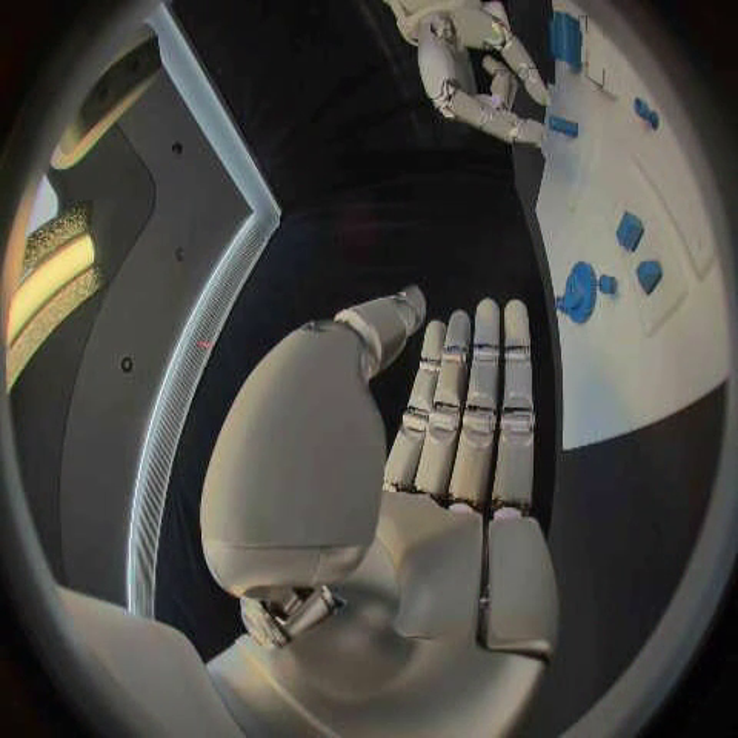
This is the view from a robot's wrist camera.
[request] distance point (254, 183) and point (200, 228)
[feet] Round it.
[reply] ~2 ft
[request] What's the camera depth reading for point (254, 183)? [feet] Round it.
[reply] ~5 ft
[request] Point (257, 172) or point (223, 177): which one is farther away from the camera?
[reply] point (257, 172)
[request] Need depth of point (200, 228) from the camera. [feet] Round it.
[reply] ~4 ft
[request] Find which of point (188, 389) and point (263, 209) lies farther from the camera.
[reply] point (263, 209)
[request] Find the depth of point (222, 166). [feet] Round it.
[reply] ~4 ft
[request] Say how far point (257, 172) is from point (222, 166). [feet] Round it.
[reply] ~1 ft
